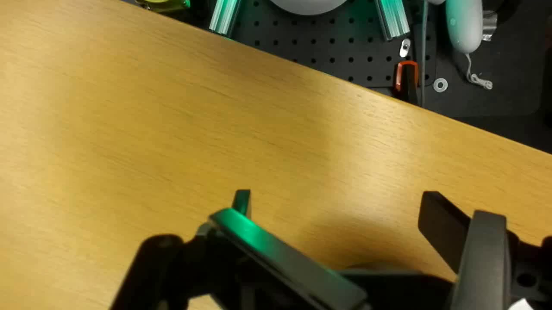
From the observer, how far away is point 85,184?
12.33 inches

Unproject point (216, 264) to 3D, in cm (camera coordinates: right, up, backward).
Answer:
(-2.1, -3.8, -11.1)

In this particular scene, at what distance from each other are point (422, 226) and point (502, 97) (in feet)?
1.277

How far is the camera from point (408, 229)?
0.309m

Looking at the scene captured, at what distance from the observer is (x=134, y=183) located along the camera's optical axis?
1.021 feet

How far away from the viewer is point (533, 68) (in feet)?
1.430

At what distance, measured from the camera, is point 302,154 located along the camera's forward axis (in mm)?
302

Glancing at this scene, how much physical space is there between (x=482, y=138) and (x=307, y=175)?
16.5cm

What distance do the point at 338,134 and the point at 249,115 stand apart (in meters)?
0.086

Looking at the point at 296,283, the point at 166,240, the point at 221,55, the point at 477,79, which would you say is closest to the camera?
the point at 296,283

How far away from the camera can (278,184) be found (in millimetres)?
306

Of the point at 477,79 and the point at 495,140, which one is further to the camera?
the point at 477,79

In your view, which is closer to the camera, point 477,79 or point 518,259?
point 518,259

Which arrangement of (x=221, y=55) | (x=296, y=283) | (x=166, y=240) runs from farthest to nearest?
(x=221, y=55) > (x=166, y=240) > (x=296, y=283)

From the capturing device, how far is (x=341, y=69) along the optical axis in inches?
17.23

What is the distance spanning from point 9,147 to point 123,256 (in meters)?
0.155

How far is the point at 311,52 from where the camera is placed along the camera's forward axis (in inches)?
17.24

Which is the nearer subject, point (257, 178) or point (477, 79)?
point (257, 178)

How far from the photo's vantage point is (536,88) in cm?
43.9

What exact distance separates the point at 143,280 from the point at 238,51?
24.3 centimetres

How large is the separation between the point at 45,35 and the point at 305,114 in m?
0.254

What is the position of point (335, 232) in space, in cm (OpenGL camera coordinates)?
(5.7, -7.4, -31.1)

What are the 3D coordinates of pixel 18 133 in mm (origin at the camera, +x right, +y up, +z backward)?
(-253, 23, -310)
